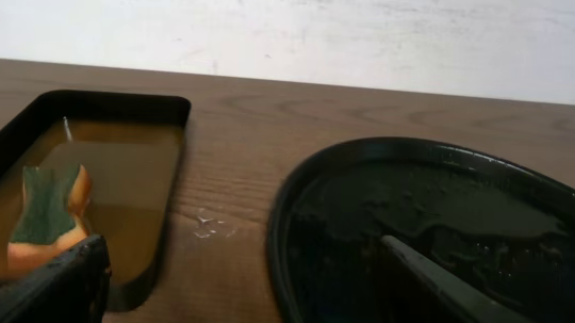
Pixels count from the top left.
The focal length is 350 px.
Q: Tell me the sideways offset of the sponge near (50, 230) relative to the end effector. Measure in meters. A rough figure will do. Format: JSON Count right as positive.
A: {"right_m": -0.15}
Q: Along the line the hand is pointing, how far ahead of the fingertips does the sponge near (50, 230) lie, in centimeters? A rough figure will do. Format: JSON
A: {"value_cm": 13}
